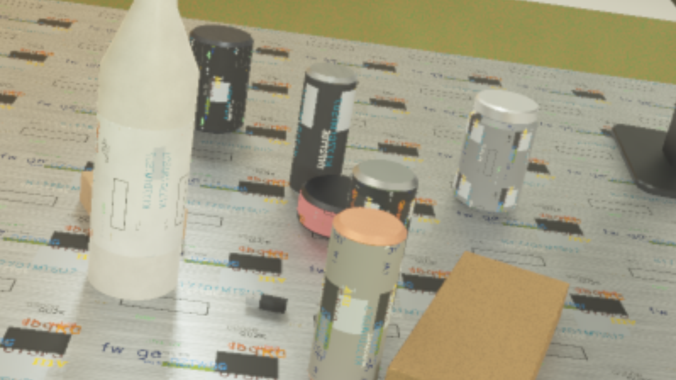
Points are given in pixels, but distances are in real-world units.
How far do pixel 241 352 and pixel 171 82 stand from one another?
21.3 centimetres

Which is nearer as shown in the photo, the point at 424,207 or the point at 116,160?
the point at 116,160

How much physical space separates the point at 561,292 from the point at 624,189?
379 mm

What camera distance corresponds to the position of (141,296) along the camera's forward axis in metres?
0.828

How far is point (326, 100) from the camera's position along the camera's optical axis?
39.58 inches

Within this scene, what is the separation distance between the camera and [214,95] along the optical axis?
45.34 inches

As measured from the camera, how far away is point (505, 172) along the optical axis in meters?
1.065

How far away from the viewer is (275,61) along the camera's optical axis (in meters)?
1.452

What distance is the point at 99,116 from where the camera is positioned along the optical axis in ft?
2.568

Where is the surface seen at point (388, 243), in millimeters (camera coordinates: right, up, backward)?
(35, -36, -701)

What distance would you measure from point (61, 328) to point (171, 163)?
15.1cm

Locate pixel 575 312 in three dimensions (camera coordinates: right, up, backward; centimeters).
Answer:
(21.3, -11.0, -92.4)

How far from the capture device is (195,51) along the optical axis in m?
1.140

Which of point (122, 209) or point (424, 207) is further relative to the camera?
point (424, 207)

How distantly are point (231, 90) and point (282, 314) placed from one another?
0.386 m

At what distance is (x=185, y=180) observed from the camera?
81.4 centimetres
